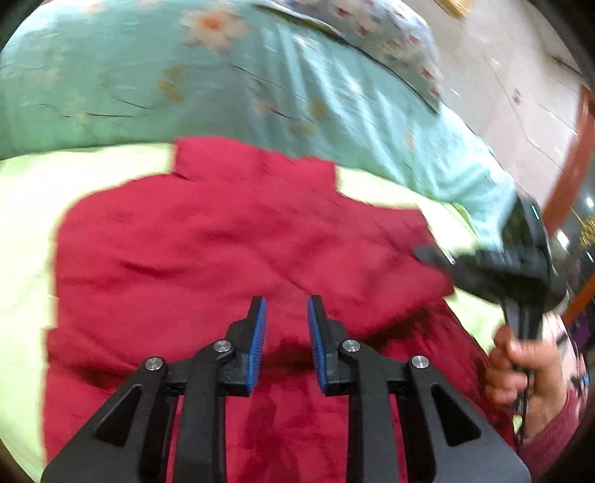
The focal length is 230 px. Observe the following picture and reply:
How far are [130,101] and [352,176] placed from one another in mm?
462

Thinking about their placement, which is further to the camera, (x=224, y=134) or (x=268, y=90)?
(x=224, y=134)

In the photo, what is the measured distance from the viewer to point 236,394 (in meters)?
0.06

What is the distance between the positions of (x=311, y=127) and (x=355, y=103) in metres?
0.12

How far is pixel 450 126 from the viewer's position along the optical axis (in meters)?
0.53

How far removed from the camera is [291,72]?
316 millimetres

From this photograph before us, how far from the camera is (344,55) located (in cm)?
33.9

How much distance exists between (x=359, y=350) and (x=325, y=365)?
0.043ft

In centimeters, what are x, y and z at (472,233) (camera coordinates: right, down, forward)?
(60.8, -3.1, 57.0)

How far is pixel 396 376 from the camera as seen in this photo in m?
0.06

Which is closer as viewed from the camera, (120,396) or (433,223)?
(120,396)

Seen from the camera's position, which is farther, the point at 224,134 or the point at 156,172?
the point at 224,134

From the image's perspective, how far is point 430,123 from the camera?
50.3cm

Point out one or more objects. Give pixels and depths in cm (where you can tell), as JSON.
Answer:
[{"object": "teal floral quilt", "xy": [156, 86], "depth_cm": 25.5}, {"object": "lime-green sheet", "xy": [26, 230]}, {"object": "red quilted jacket", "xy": [208, 253]}]

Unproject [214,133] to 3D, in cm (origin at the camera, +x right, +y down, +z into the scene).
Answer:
(-12.6, -19.3, 35.8)

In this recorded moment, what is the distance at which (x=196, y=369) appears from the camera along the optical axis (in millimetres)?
62

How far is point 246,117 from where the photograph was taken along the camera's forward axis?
1.166ft

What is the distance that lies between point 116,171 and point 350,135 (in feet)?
1.47
